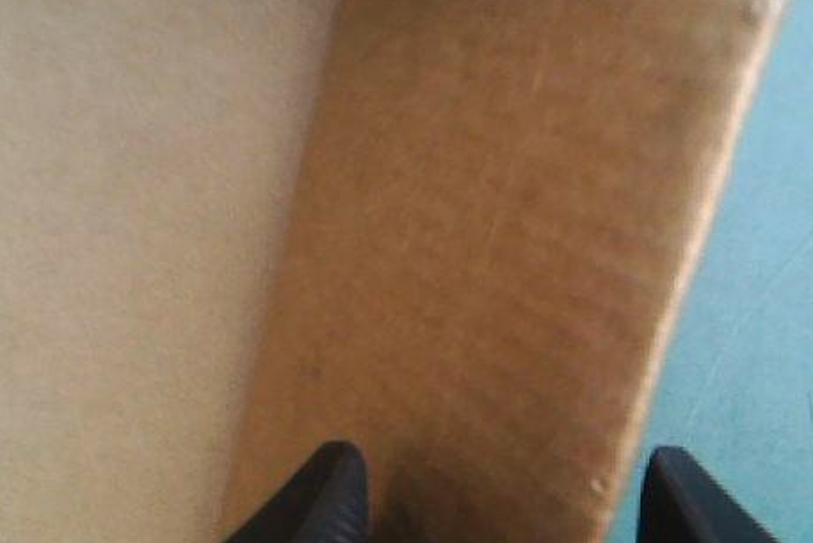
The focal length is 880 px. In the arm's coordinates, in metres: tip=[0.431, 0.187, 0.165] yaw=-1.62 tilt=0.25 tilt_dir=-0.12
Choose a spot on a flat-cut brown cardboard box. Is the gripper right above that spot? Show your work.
Flat-cut brown cardboard box: pixel (169, 305)
Spot straight below the gripper: (504, 508)
Offset right in the image: about -0.071 m
Offset up in the image: about 0.017 m
Image right, in the arm's axes = (cos(yaw), sin(yaw)) = (cos(-1.62), sin(-1.62)) = (-0.049, -0.999)
Image up, in the arm's axes = (-sin(yaw), cos(yaw)) = (0.999, -0.049)
Move = offset right * image right + offset up * image up = -0.071 * (-0.049, -0.999) + 0.017 * (0.999, -0.049) = (0.020, 0.070) m
Target = tip + move = (0.431, 0.187) + (0.020, 0.070) = (0.451, 0.257) m
Length of the move = sqrt(0.020^2 + 0.070^2) = 0.073 m
Lined up (within 0.02 m)? 0.073 >= 0.02, so no
